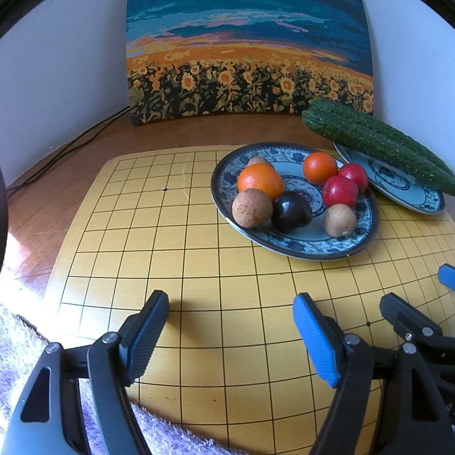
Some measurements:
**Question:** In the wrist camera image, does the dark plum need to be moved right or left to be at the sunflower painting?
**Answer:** Left

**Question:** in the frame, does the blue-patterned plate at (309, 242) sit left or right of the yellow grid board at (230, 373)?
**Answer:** Right

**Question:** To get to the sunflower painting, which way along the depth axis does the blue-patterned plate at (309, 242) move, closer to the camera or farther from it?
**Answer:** Farther

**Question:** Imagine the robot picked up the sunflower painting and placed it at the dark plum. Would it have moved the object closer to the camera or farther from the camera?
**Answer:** Closer

